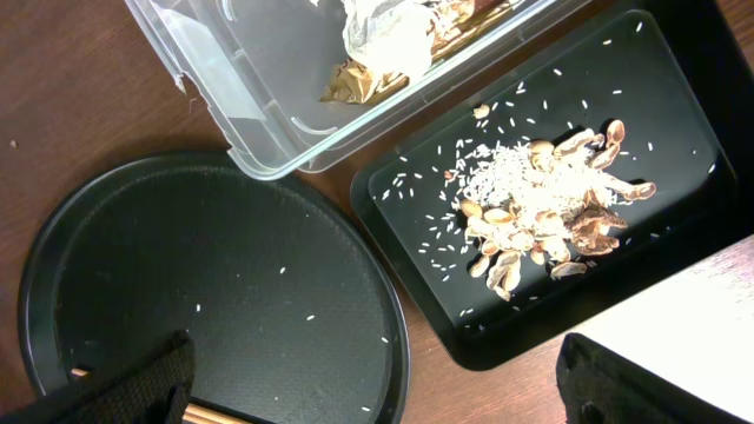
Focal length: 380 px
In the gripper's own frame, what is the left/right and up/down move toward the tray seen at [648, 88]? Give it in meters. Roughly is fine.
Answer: Aligning the claw with the tray seen at [648, 88] in the end effector's frame takes 0.21 m to the right and 0.04 m up.
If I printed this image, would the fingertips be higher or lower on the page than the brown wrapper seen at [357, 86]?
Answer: In the image, the fingertips appear lower than the brown wrapper seen at [357, 86].
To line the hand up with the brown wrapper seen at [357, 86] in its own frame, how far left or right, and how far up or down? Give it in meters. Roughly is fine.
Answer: It's 0.01 m to the left and 0.04 m up in the gripper's frame.
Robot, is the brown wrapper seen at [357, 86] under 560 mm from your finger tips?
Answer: yep
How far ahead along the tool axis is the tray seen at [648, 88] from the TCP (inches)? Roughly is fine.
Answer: Approximately 9 in.
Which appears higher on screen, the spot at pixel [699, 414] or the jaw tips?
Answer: The jaw tips are higher in the picture.
